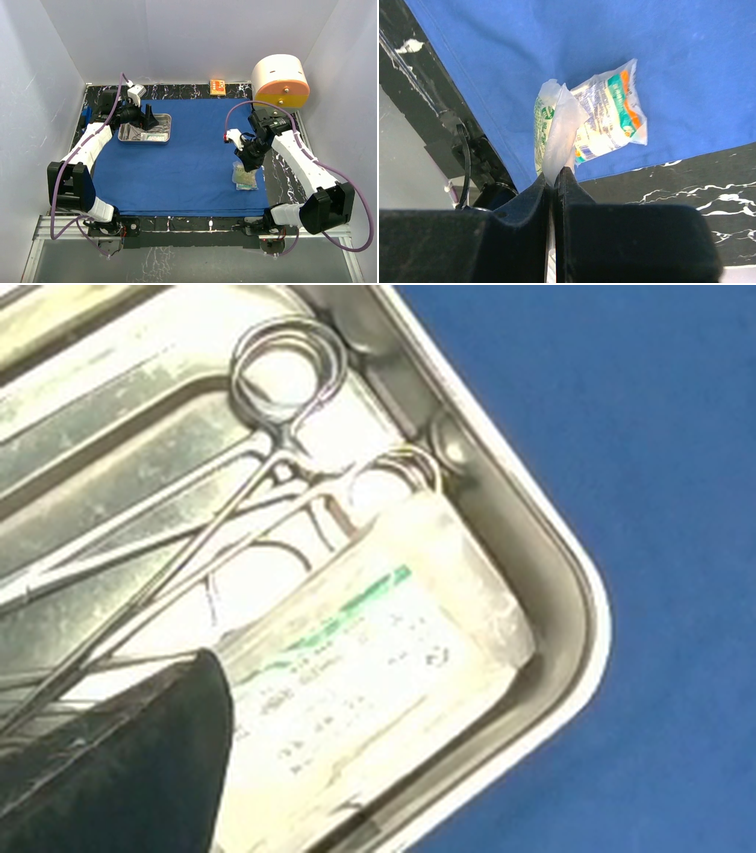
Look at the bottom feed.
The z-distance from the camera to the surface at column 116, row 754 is 12 centimetres.
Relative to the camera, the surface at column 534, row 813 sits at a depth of 31 centimetres.
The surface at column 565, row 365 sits 33 centimetres from the camera.
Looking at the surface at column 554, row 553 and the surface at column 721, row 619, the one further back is the surface at column 721, row 619.
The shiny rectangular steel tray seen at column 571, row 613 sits 29 centimetres from the camera.
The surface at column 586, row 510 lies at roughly 32 centimetres from the camera.
